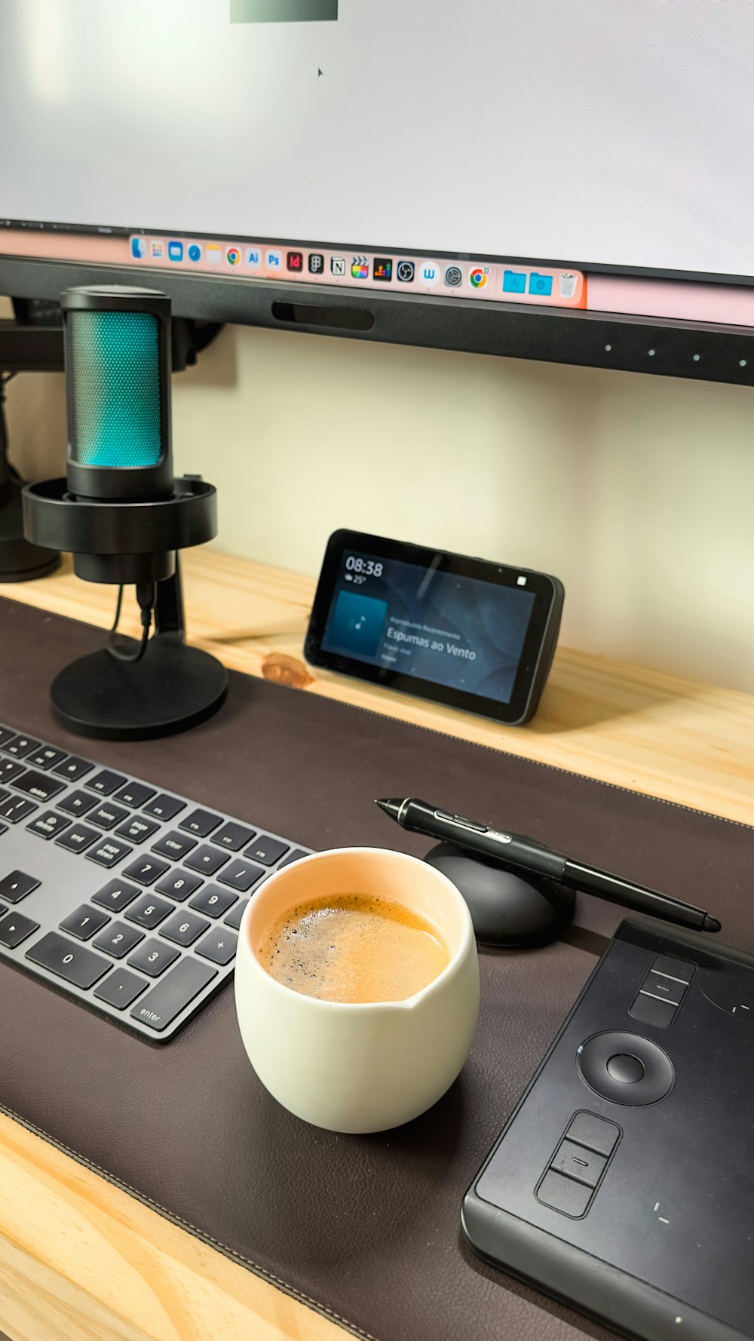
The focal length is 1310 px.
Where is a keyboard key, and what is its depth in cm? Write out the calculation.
Pixel: (172, 992)
Edges: (132, 1017), (215, 968)
Apparent span = √((215 − 132)² + (1017 − 968)²) = 96 px
Actual span ≈ 3.6 cm
Depth = focal length × actual span / apparent span = 1310 × 3.6 / 96 = 49.1 cm
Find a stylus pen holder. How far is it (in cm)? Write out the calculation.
Pixel: (506, 899)
Edges: (425, 856), (564, 930)
Apparent span = √((564 − 425)² + (930 − 856)²) = 157 px
Actual span ≈ 6.3 cm
Depth = focal length × actual span / apparent span = 1310 × 6.3 / 157 = 52.6 cm
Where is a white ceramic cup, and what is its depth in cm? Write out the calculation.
Pixel: (358, 1035)
Edges: (350, 1129), (369, 848)
Apparent span = √((369 − 350)² + (1129 − 848)²) = 282 px
Actual span ≈ 9.0 cm
Depth = focal length × actual span / apparent span = 1310 × 9.0 / 282 = 41.8 cm
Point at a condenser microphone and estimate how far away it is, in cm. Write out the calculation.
Pixel: (125, 518)
Edges: (105, 284), (141, 735)
Apparent span = √((141 − 105)² + (735 − 284)²) = 452 px
Actual span ≈ 21.8 cm
Depth = focal length × actual span / apparent span = 1310 × 21.8 / 452 = 63.2 cm
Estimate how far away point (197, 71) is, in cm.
68.3
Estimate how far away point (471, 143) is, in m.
0.61
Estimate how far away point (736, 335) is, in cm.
56.3
